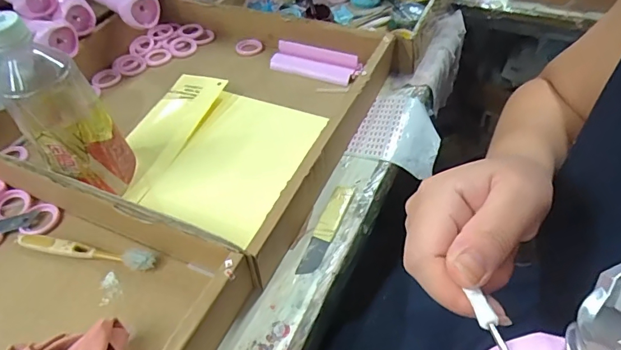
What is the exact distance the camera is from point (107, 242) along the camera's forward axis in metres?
0.42

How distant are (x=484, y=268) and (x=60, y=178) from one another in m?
0.38

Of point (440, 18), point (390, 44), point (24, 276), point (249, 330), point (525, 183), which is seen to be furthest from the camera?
point (440, 18)

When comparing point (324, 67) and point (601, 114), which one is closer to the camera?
point (601, 114)

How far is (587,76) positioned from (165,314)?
374 millimetres

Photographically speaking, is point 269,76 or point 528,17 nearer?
point 269,76

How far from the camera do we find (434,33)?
59.2 centimetres

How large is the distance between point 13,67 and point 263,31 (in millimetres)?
339

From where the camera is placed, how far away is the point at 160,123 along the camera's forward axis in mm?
509

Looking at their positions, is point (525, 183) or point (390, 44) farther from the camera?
point (390, 44)

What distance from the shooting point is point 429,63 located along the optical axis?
0.59 m

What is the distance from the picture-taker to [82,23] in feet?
1.82

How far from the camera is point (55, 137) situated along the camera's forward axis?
383 millimetres

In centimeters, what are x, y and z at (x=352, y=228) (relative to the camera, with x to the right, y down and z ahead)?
(4.0, 5.0, 42.3)

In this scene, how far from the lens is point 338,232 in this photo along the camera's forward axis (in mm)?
417

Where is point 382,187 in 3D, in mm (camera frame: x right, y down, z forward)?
(75, 12, 461)

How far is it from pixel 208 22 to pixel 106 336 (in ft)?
1.54

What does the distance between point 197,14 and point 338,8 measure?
21.4cm

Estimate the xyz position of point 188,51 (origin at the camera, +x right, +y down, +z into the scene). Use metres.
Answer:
(-0.171, -0.173, 0.624)

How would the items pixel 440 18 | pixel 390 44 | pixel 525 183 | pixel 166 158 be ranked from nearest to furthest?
pixel 525 183 < pixel 166 158 < pixel 390 44 < pixel 440 18

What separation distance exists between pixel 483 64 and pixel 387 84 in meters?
0.45

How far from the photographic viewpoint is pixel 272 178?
1.619 ft

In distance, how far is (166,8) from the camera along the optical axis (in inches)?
25.65
